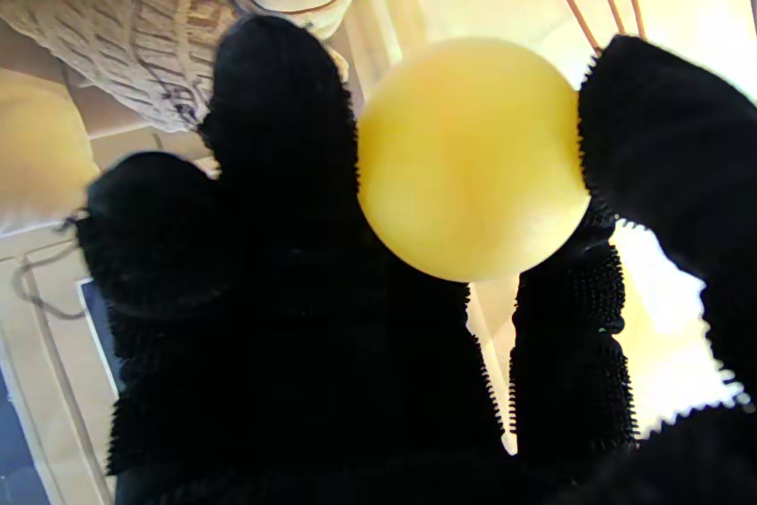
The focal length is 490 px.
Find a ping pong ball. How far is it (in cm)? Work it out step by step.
Location: (472, 185)
Opposite edges: (455, 40), (483, 279)
Size in the image = √((483 - 455)² + (279 - 40)²) = 241 px
True size ≈ 4.9 cm
Distance = focal length · true size / size in the image = 490 · 4.9 / 241 = 10.0 cm
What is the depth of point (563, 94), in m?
0.097
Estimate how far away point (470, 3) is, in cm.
57.1
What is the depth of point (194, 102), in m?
0.454
